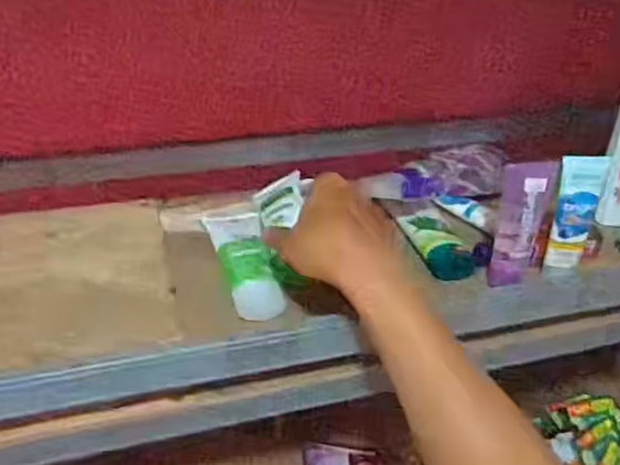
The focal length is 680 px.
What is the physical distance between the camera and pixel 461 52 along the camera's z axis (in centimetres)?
83.3

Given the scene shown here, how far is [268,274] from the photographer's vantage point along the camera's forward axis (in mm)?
634

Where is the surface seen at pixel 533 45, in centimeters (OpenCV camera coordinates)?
(26.7, -22.3, 81.1)

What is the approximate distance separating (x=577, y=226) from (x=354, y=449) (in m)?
0.489

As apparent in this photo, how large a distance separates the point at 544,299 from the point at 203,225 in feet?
1.171

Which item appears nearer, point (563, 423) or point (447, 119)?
point (447, 119)

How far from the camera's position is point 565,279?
2.217 ft

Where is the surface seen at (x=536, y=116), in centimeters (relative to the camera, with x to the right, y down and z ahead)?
(28.1, -14.4, 83.9)

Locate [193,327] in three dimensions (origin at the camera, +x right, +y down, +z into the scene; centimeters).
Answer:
(-10.2, 8.4, 59.8)

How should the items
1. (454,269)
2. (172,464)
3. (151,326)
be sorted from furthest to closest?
(172,464), (454,269), (151,326)

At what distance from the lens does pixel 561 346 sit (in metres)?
0.681

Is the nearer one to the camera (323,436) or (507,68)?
(507,68)

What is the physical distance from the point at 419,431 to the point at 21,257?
445mm

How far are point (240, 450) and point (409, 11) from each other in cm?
64.6

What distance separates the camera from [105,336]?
60.1cm

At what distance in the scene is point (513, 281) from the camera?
67.5 centimetres

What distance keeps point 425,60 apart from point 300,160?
20.2 centimetres

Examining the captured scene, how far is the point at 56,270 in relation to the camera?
665 millimetres

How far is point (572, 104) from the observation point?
825mm

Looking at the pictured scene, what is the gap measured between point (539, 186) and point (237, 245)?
0.943ft

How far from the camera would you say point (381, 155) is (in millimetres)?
863

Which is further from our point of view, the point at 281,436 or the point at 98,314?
the point at 281,436

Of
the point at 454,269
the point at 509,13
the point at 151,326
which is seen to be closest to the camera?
the point at 151,326
